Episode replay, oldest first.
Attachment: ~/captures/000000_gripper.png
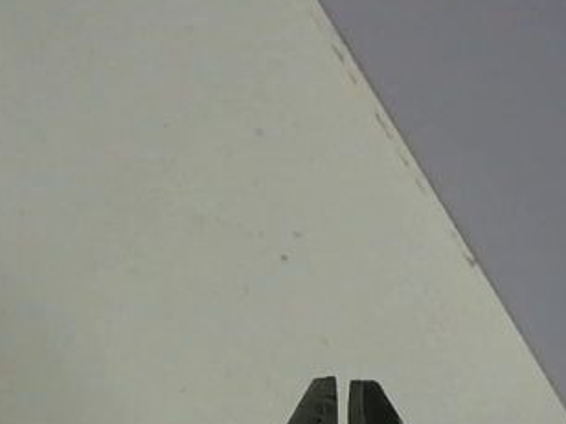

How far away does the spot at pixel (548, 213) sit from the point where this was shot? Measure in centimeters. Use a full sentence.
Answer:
From the lens, the spot at pixel (548, 213) is about 62.5cm away.
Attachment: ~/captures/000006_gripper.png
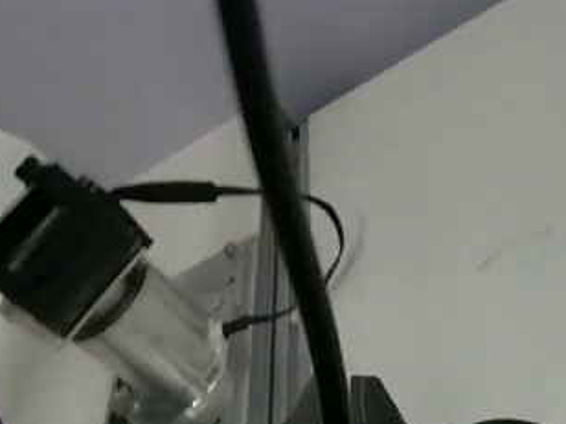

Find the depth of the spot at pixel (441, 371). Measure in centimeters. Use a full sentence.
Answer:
From the lens, the spot at pixel (441, 371) is about 34.9cm away.
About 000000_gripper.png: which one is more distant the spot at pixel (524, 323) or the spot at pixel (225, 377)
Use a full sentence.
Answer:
For the spot at pixel (524, 323) versus the spot at pixel (225, 377), the deeper object is the spot at pixel (524, 323).
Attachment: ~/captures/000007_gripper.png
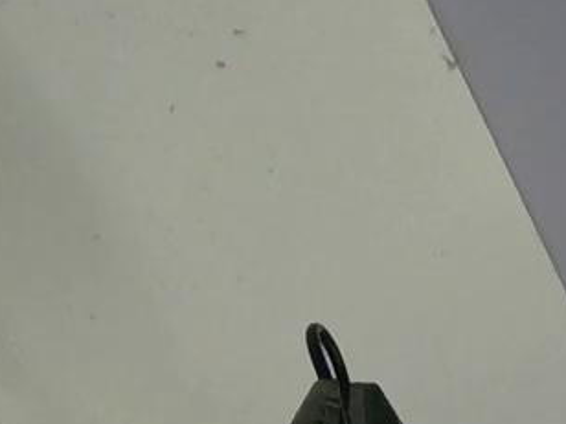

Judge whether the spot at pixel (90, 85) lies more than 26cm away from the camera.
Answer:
yes
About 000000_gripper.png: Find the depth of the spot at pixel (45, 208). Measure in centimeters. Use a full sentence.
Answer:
Measured from the camera, the spot at pixel (45, 208) is 46.0cm away.
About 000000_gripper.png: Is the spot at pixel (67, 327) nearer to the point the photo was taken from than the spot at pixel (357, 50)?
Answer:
yes
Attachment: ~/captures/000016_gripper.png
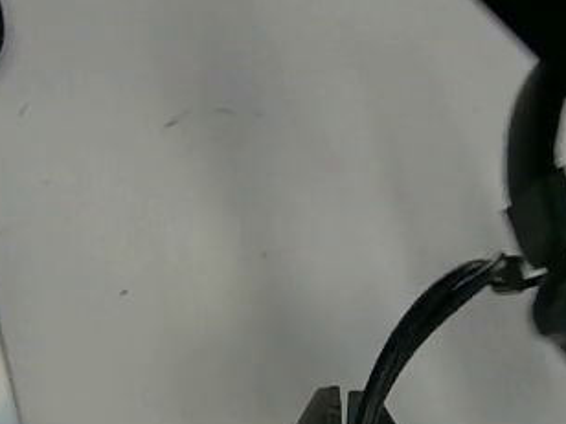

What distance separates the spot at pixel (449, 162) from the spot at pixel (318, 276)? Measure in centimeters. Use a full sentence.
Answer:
The distance from the spot at pixel (449, 162) to the spot at pixel (318, 276) is 12.7cm.
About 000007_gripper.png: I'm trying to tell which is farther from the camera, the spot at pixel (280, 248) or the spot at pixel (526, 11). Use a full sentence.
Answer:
Between the spot at pixel (280, 248) and the spot at pixel (526, 11), the greater distance from the camera belongs to the spot at pixel (526, 11).
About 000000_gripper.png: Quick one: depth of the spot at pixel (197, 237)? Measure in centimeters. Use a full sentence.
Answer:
The spot at pixel (197, 237) lies at roughly 51.4cm from the camera.
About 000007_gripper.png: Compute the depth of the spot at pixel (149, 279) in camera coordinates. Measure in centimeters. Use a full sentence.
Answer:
From where the picture was taken, the spot at pixel (149, 279) is about 41.0cm away.
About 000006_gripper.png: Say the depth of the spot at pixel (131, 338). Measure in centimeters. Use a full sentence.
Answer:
The image puts the spot at pixel (131, 338) at a depth of 41.2cm.
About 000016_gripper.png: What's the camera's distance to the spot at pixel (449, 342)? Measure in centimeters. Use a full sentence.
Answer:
Judging by eye, the spot at pixel (449, 342) is 43.7cm from the camera.
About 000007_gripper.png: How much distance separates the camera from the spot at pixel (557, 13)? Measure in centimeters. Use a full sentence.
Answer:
The image puts the spot at pixel (557, 13) at a depth of 52.3cm.
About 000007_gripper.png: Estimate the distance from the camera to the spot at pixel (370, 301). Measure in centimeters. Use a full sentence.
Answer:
Relative to the camera, the spot at pixel (370, 301) sits at a depth of 50.2cm.
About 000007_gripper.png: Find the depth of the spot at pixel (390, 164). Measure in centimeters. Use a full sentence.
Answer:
From where the picture was taken, the spot at pixel (390, 164) is about 53.5cm away.
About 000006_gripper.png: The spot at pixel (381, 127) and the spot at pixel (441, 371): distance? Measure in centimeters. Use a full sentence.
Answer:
The spot at pixel (381, 127) and the spot at pixel (441, 371) are 24.3cm apart.
